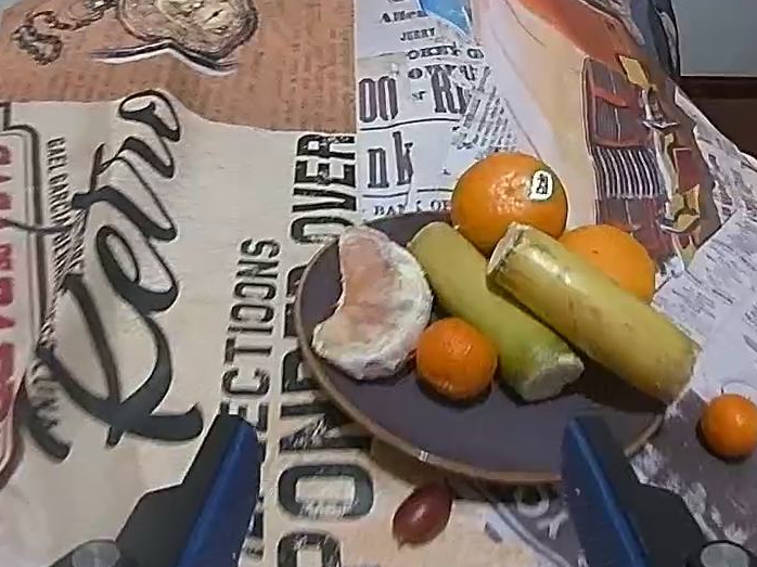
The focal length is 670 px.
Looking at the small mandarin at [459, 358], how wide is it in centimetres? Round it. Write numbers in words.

four centimetres

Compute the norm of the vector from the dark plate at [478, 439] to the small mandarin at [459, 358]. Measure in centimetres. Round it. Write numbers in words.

four centimetres

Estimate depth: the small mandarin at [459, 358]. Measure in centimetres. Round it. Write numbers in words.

twenty-nine centimetres

